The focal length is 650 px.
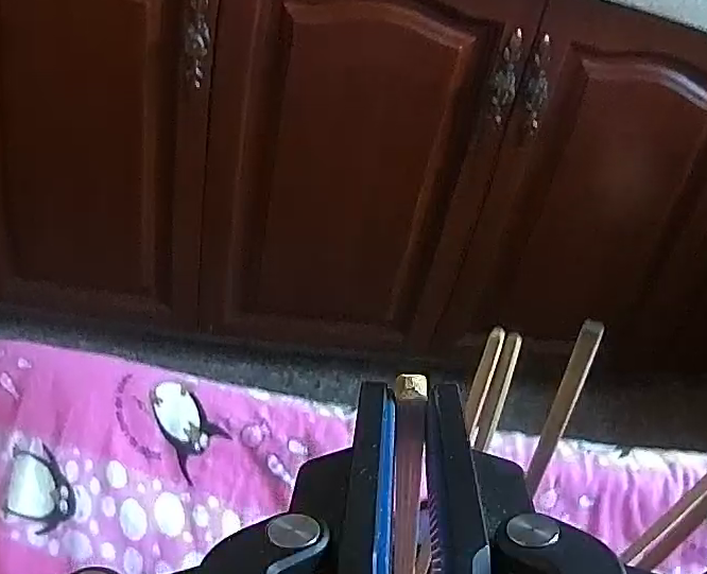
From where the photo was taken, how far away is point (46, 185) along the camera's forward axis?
35.49 inches

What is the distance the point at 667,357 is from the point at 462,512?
4.106 feet

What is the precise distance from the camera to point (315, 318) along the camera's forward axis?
109.5cm

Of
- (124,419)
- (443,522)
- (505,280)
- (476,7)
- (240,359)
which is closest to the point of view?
(443,522)

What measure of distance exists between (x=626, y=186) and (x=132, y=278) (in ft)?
2.601

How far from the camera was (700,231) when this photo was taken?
0.977 meters

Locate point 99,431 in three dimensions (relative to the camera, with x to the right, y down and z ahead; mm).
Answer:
(-157, 90, 376)

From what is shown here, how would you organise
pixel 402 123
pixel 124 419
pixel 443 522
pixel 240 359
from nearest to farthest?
pixel 443 522 → pixel 124 419 → pixel 402 123 → pixel 240 359

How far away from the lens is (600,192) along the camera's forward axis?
0.928m

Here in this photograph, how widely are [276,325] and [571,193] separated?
527 millimetres

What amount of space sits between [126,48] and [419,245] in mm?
516

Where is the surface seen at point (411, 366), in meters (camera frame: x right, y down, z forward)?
(0.103, 0.144, 1.173)

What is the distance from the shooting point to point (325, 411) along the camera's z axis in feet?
1.356

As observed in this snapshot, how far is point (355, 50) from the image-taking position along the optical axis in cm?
78.3

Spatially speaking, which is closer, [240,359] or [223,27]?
[223,27]

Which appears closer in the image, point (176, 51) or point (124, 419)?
point (124, 419)

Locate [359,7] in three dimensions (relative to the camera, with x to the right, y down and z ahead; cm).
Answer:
(0.3, -33.8, 74.6)

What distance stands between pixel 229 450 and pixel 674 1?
0.747 meters

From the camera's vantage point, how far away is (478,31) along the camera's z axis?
30.26 inches

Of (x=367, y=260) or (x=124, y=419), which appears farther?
(x=367, y=260)

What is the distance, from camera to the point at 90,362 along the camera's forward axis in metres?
0.406

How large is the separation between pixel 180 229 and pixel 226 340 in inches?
9.51

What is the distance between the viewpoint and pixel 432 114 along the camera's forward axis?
0.846 metres
